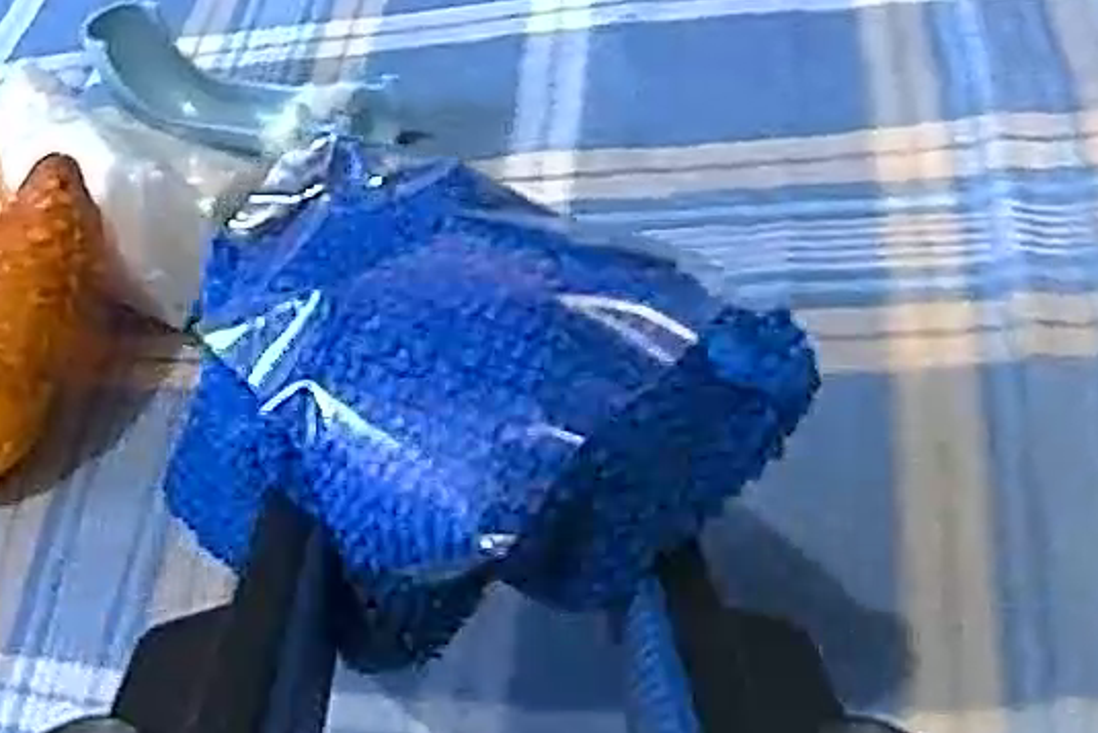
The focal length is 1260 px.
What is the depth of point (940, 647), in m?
0.151
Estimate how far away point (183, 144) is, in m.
0.228
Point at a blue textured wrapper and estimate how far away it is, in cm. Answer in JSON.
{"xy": [479, 389], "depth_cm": 10.0}
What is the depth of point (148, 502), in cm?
20.5
